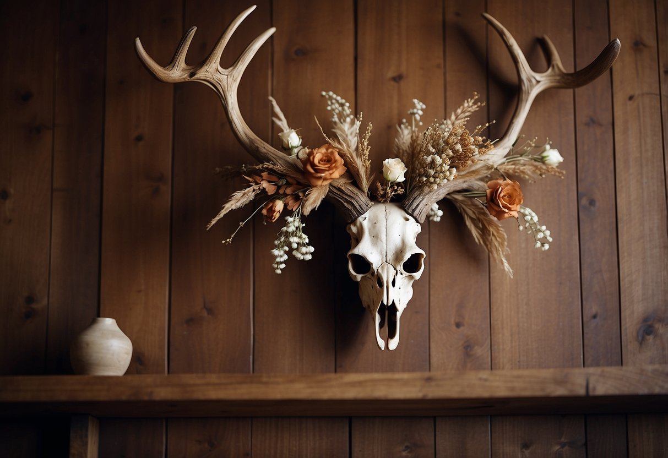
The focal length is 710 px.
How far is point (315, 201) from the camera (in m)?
1.635
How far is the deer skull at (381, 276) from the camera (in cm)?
162.2
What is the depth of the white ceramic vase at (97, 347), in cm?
162.7
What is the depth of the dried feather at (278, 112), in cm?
178.1
